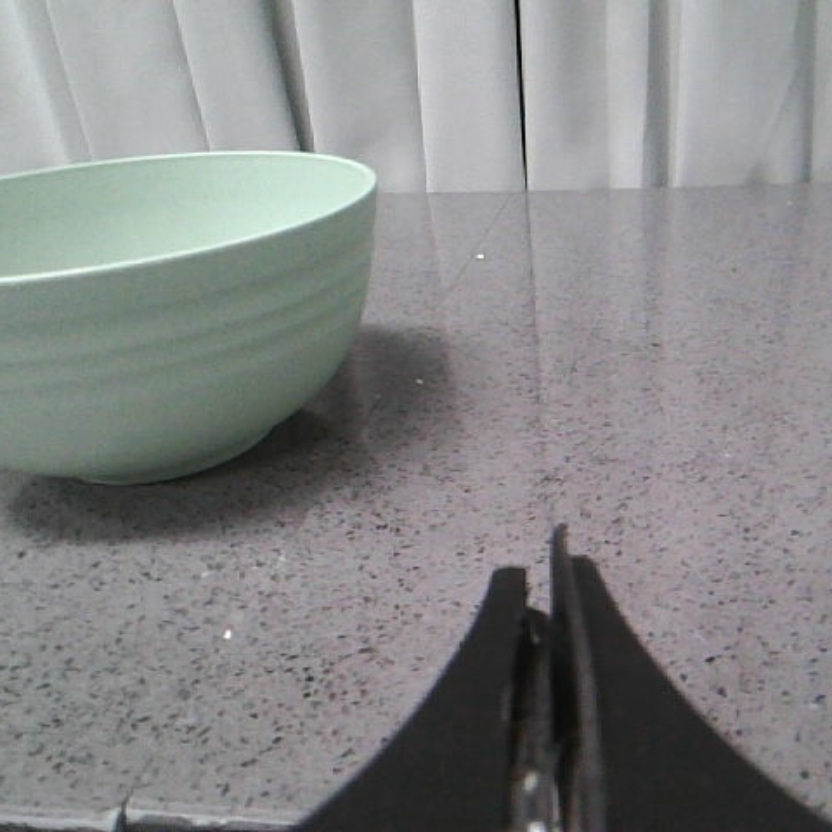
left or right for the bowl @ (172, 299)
Left.

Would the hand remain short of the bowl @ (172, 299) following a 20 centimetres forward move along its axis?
Nope.

